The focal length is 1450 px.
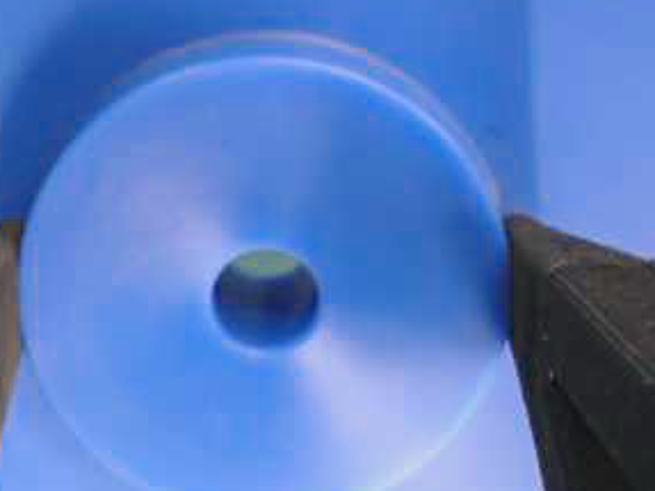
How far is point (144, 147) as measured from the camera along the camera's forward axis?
0.153m

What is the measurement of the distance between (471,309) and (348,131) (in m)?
0.024

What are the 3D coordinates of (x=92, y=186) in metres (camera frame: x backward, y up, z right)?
(-0.154, 0.006, -0.025)

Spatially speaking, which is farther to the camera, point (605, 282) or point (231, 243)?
point (231, 243)

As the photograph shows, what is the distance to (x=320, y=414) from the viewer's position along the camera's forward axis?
0.536 ft

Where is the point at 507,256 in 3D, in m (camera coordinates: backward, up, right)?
(-0.155, -0.001, 0.019)

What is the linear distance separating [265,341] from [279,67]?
0.032 meters

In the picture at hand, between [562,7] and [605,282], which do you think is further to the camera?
[562,7]

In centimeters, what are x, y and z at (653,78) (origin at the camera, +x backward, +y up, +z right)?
(-16.7, 1.9, 3.8)

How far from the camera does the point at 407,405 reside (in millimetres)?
163

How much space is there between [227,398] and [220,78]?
0.120ft

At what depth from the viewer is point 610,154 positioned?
170mm

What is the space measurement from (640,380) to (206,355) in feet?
0.201

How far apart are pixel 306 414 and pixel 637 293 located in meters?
0.048

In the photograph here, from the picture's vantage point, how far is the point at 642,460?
0.115m

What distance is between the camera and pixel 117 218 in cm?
15.6

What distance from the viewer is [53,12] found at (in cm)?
16.4

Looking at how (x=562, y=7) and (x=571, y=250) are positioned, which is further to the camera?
(x=562, y=7)

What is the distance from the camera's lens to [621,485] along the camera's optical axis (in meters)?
0.136

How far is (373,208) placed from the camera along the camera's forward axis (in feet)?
0.511
